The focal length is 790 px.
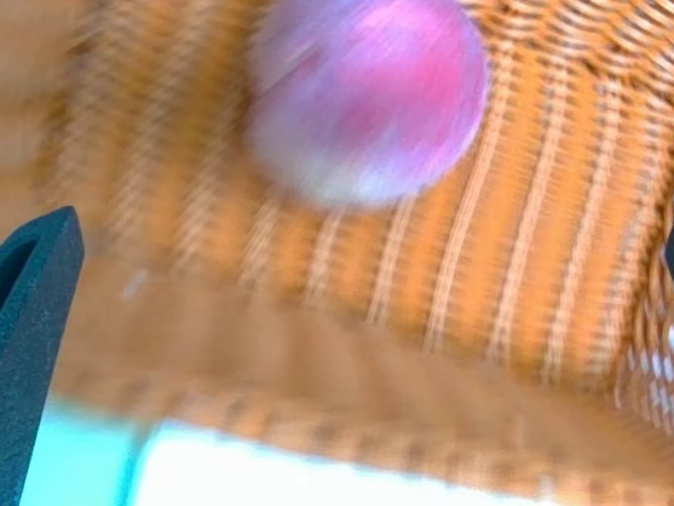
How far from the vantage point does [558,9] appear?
29.2 cm

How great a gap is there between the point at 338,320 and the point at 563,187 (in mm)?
103

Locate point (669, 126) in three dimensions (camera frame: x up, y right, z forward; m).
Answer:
(0.050, 0.131, 0.316)

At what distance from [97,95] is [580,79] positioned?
0.182 m

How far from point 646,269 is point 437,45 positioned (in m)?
0.145

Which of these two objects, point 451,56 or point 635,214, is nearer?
point 451,56

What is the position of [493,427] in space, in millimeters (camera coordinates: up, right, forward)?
(-51, 46, 231)

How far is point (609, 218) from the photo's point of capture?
0.310m

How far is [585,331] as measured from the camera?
0.308 meters

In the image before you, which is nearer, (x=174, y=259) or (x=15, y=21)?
(x=15, y=21)

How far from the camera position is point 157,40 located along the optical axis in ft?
0.908

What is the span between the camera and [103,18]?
271mm

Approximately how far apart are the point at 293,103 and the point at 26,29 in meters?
0.086

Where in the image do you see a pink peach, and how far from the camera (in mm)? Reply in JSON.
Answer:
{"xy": [367, 80], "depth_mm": 221}

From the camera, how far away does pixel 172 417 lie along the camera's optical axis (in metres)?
0.188

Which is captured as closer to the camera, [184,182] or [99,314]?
[99,314]

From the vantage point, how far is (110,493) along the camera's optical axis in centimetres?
26.9

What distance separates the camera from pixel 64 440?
10.48 inches
